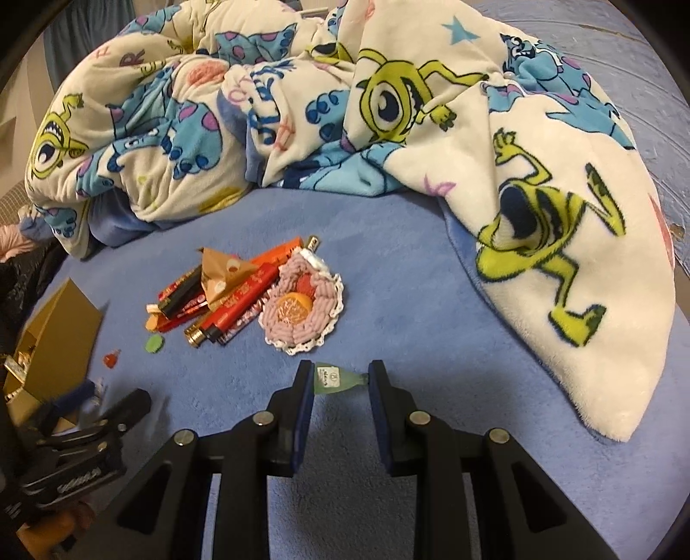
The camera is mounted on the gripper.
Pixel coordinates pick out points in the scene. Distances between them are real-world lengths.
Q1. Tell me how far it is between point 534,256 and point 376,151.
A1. 19.9cm

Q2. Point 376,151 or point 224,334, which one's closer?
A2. point 224,334

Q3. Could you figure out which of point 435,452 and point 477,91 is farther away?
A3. point 477,91

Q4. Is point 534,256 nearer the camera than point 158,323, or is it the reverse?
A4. point 534,256

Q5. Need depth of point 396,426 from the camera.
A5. 7.6cm

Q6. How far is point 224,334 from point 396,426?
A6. 15.6cm

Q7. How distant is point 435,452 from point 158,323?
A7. 25.4cm

